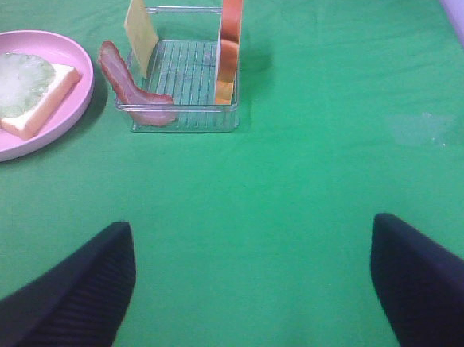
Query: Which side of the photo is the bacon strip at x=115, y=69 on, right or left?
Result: left
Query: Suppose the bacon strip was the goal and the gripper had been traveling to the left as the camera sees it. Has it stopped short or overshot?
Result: stopped short
